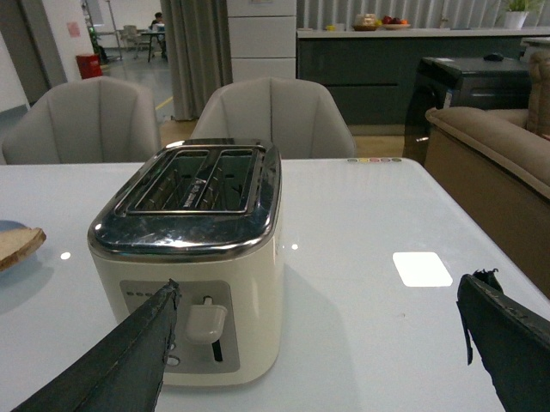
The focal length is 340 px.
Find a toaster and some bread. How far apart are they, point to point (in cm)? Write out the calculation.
Toaster: pixel (193, 221), depth ≈ 26.6 cm
Bread: pixel (20, 242), depth ≈ 50.3 cm
Offset across the image ≈ 31.9 cm
Depth offset = 50.3 - 26.6 = 23.7 cm
Total distance = √(offset across the image² + depth offset²) = √(31.9² + 23.7²) = 39.7 cm
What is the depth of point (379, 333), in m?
0.41
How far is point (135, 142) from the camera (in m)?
0.99
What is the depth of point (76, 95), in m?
1.03
